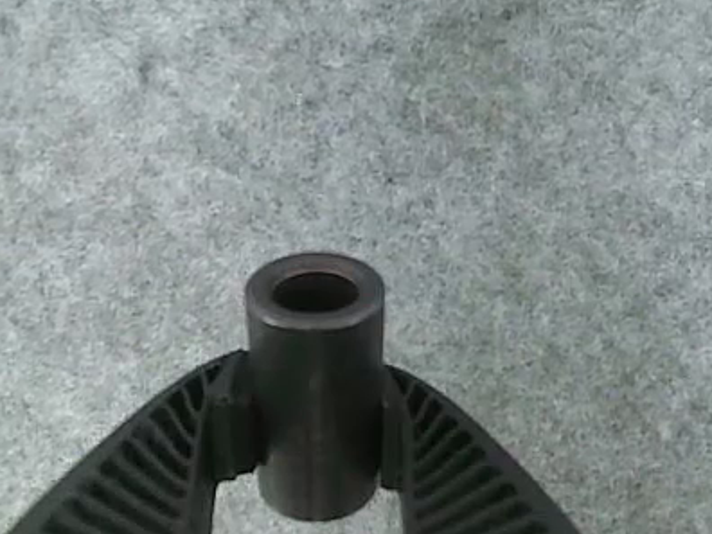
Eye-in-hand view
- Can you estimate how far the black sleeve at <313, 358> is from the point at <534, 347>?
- 5 inches
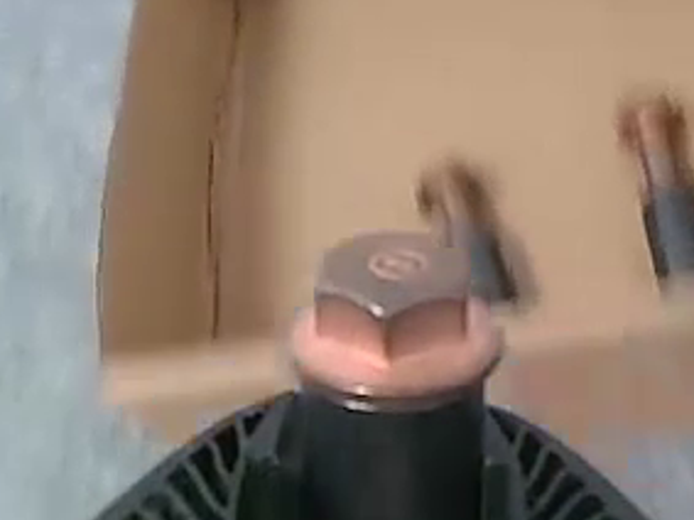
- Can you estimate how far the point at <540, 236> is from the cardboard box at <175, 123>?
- 5 inches
